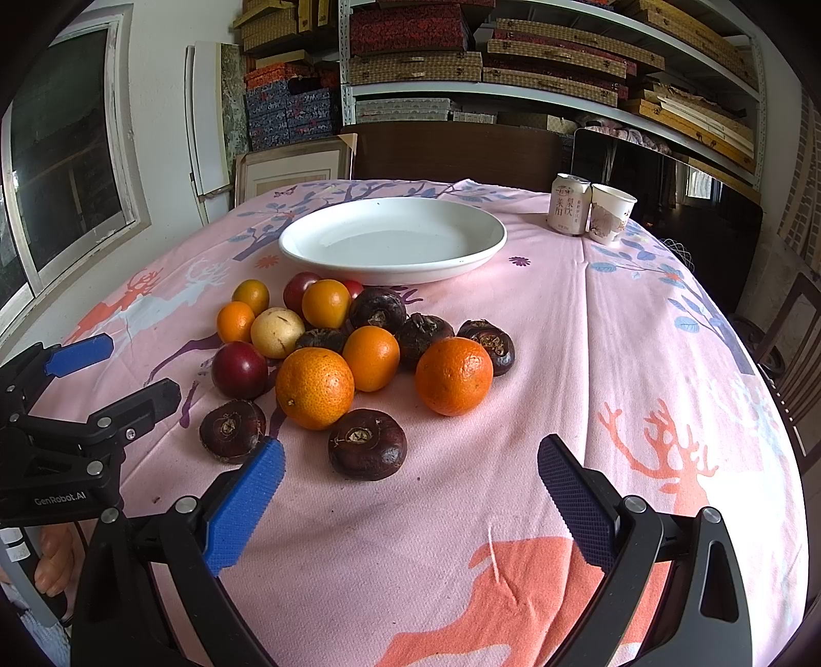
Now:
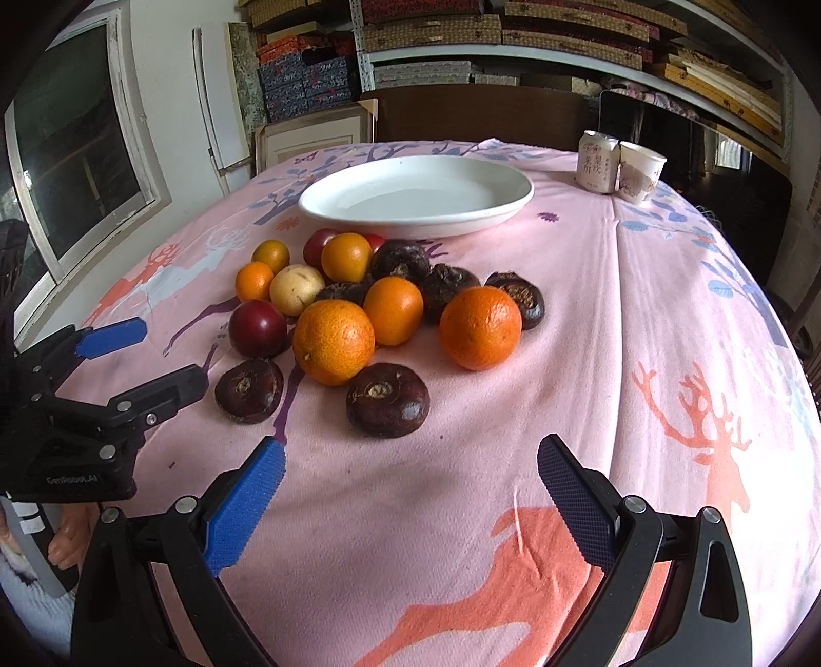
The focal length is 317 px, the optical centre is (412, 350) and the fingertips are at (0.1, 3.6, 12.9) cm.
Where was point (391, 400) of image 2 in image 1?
[371, 445]
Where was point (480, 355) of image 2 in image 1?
[454, 403]
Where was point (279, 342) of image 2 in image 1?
[261, 385]
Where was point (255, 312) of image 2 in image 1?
[237, 354]
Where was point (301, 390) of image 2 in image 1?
[283, 432]
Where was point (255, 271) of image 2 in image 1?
[237, 311]
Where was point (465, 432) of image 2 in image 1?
[440, 474]
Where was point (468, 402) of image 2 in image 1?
[443, 446]
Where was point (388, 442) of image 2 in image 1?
[368, 484]
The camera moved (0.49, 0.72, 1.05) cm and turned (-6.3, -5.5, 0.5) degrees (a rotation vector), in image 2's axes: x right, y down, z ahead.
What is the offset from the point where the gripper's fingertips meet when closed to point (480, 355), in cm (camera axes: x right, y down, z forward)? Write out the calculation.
Same point in image 1: (454, 403)
Lens distortion: small
Without the rotation = (454, 403) rotated by (6.3, 5.5, -0.5) degrees = (485, 368)
Parallax in y = 368 - 355 = 13 px
Pixels from centre = 368 - 350 = 18 px
Depth = (focal length × move down - pixels from centre × move ahead) / parallax = (317 × 0.72 - 18 × 1.05) / 13 = (228.24 - 18.9) / 13 = 209.34 / 13 = 16.1 cm
Right of the camera = (x - centre x) × depth / focal length = (480 - 412) × 16.1 / 317 = 3.5 cm
Down from the camera = (y - centre y) × depth / focal length = (355 - 350) × 16.1 / 317 = 0.3 cm
From the fingertips = (right, down, depth) - fingertips = (3.5, 0.3, 16.1) - (0.1, 3.6, 12.9) = (3.4, -3.3, 3.2) cm
Between the fingers? no
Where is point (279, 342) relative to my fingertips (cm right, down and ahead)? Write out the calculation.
Same point in image 1: (261, 385)
Lens distortion: too large to triangulate
Depth ≈ 19.3 cm
Right of the camera ≈ -8.6 cm
Down from the camera ≈ -0.5 cm
From the fingertips = (right, down, depth) - fingertips = (-8.6, -0.5, 19.3) - (0.1, 3.6, 12.9) = (-8.7, -4.1, 6.4) cm
Between the fingers? no
